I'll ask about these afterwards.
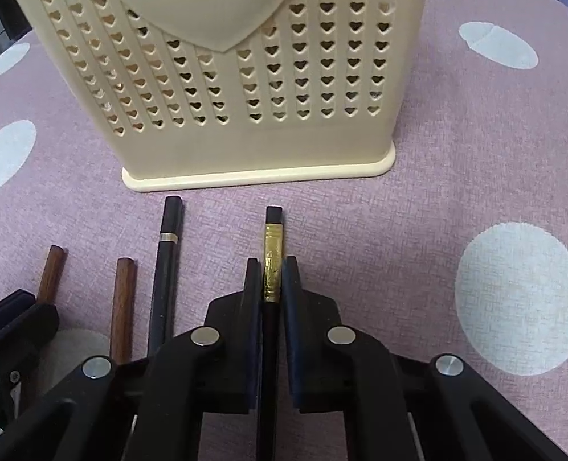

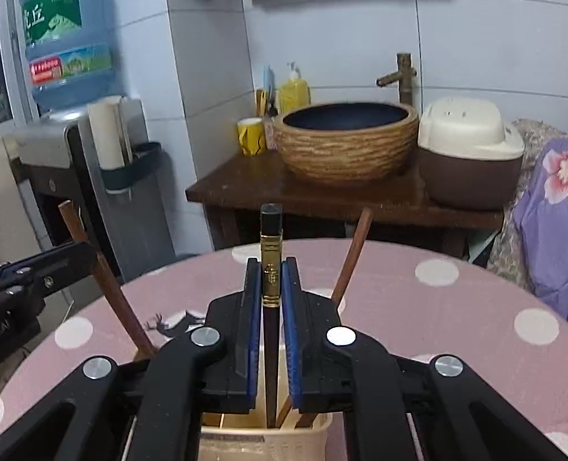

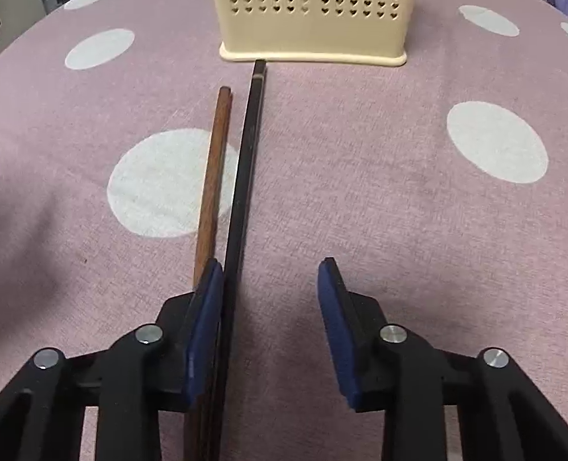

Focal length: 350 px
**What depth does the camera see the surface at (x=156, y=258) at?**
That's 14.3 cm.

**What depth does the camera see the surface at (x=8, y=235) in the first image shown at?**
About 15.3 cm from the camera.

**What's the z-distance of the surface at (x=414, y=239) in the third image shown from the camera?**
I'd say 14.5 cm.

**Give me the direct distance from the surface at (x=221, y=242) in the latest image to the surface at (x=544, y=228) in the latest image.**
Roughly 16.0 cm in a straight line.

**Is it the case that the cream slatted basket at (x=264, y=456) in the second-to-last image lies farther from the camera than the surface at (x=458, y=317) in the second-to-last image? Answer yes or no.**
no

